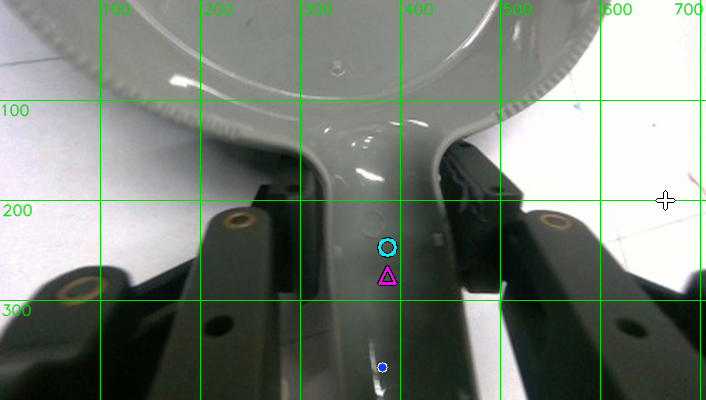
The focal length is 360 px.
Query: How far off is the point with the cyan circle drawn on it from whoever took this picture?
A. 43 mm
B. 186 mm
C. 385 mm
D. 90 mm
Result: D
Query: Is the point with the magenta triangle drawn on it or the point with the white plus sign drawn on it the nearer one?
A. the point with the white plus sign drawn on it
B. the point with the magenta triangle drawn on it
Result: B
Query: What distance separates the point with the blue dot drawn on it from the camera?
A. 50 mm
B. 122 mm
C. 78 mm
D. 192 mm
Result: C
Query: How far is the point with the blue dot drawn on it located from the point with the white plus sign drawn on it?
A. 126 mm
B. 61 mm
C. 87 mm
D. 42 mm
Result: A
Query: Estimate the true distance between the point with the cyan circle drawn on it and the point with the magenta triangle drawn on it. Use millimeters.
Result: 7 mm
